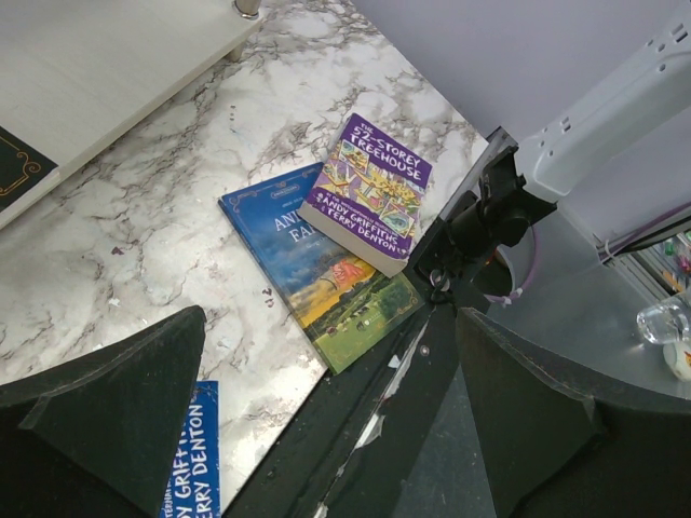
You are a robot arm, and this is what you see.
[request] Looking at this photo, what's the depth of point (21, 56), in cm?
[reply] around 32.1 cm
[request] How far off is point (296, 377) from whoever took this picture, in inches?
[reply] around 15.4 in
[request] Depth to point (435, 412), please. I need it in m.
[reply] around 0.447 m
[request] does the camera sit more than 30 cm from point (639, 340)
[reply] yep
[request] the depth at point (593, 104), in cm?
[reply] around 37.9 cm
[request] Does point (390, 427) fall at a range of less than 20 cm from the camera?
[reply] nope
